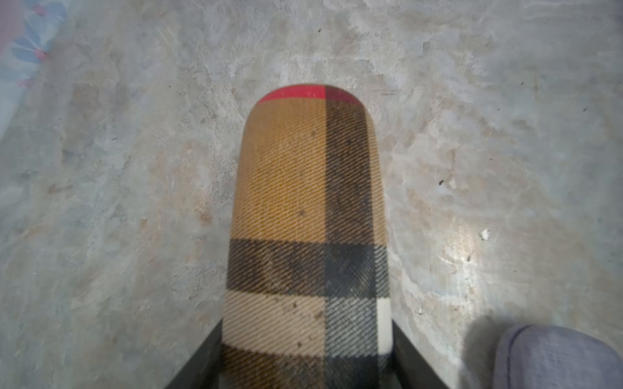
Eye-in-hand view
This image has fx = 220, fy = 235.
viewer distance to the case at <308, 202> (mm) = 80
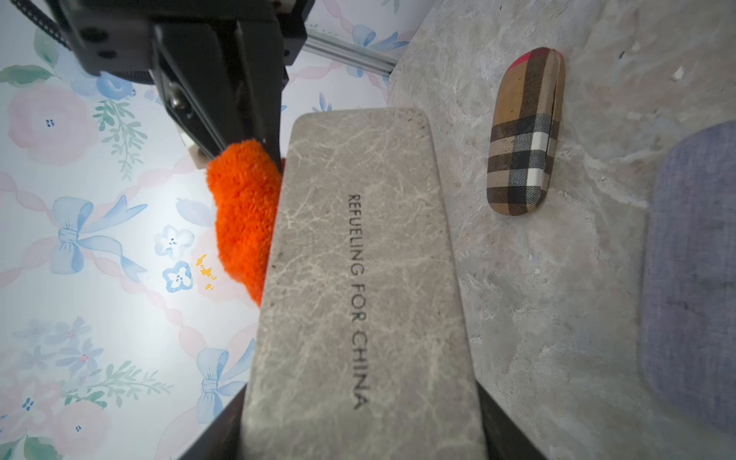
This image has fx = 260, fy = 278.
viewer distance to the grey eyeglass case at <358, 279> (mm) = 87
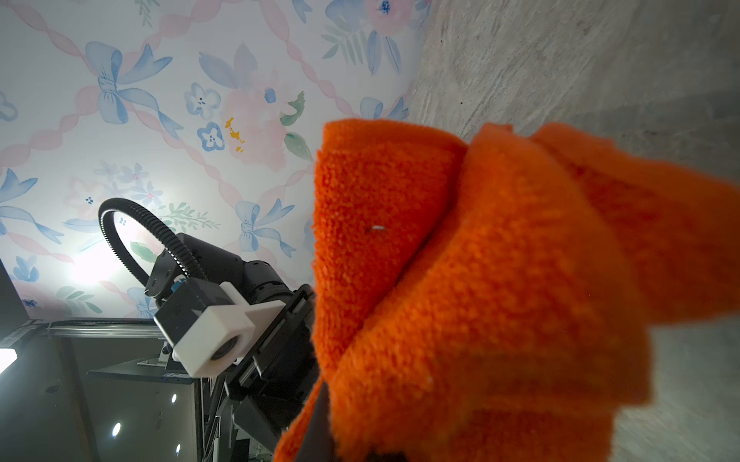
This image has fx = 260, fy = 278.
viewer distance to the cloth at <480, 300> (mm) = 53
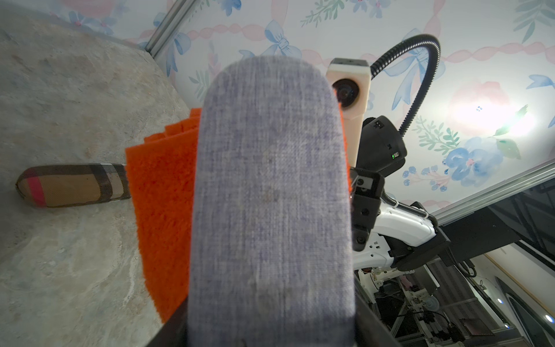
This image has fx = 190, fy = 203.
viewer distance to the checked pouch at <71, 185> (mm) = 273
